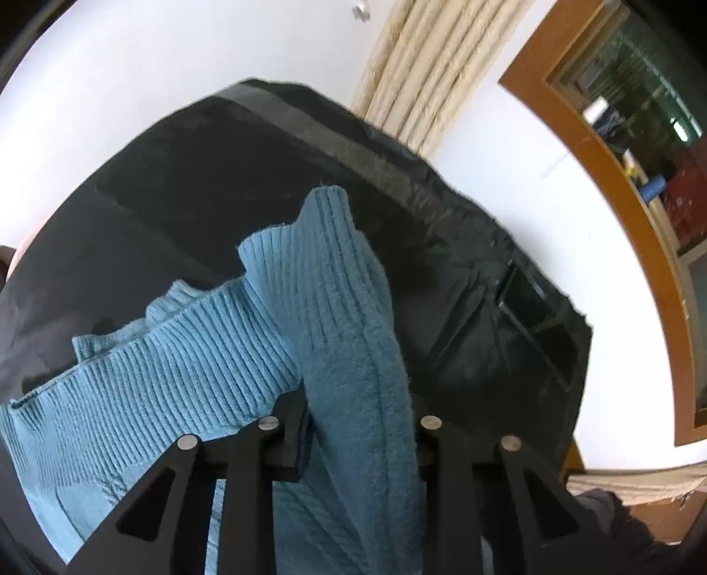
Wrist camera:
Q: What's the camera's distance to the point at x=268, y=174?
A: Roughly 24.4 cm.
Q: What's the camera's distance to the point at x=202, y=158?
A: Roughly 23.4 cm.
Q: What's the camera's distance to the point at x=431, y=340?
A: Roughly 23.0 cm.
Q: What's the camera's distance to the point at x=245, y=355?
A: Roughly 14.9 cm.
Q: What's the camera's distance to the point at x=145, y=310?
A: Roughly 17.8 cm.
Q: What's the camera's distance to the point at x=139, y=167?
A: Roughly 21.3 cm.
